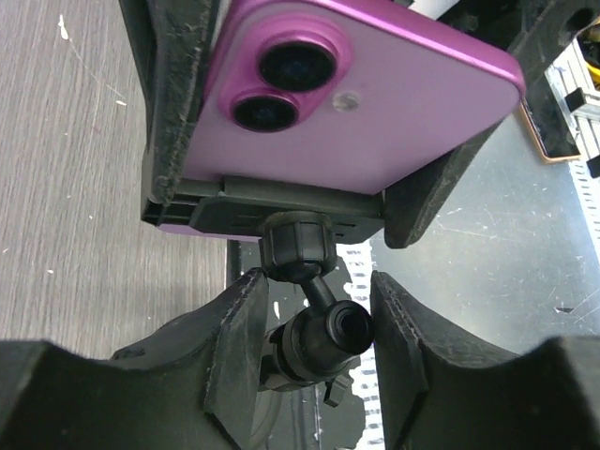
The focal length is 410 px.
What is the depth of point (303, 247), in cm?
12.8
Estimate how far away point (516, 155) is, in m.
0.533
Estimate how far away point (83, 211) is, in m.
0.318
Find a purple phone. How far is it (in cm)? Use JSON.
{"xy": [352, 88], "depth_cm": 8.6}
